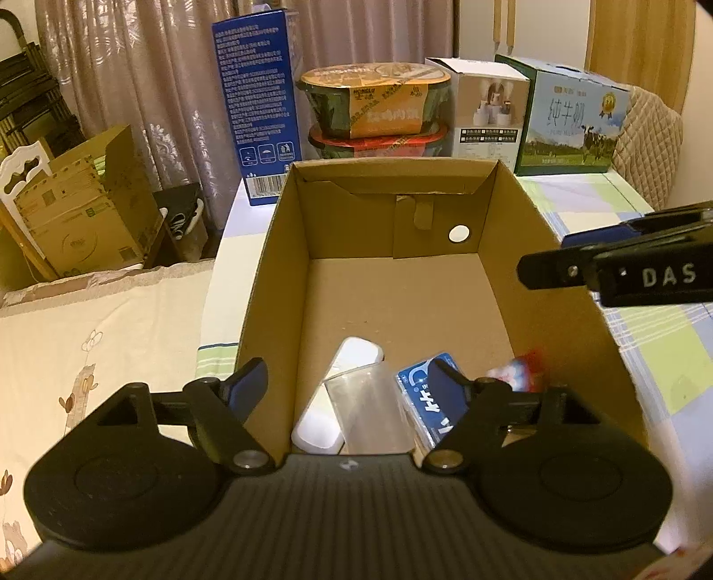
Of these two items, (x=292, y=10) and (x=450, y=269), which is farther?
(x=292, y=10)

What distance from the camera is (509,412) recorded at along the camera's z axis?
79 mm

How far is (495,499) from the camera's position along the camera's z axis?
1.79 inches

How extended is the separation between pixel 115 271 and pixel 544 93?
1.129m

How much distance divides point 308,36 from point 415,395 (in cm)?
140.0

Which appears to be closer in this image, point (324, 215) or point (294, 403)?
point (294, 403)

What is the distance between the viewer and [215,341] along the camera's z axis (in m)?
0.323

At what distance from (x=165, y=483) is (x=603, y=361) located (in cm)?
21.8

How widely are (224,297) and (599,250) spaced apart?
0.356 meters

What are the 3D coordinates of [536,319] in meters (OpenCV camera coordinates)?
(0.158, 0.031, 0.248)

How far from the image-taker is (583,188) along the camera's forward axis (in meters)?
0.490

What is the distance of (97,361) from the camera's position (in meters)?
0.613

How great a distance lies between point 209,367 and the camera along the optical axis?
30.3cm

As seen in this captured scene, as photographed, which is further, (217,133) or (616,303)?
(217,133)

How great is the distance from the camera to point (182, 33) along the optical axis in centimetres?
94.8

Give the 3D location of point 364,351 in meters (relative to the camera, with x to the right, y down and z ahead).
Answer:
(0.014, 0.061, 0.288)

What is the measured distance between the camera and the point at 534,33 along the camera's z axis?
61.7 cm
